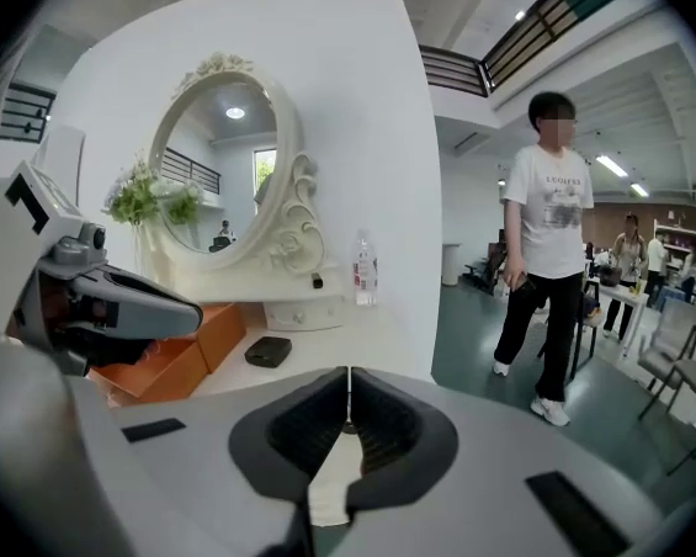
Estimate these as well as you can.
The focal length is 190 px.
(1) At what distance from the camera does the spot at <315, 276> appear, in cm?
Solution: 42.0 centimeters
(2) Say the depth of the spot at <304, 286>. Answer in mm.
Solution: 421 millimeters
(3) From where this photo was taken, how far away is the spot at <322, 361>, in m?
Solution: 0.296 meters
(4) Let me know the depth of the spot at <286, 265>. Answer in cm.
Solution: 47.6 centimeters
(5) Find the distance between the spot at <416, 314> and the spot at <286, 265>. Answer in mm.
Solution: 421 millimeters
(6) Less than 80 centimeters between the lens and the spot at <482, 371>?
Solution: no
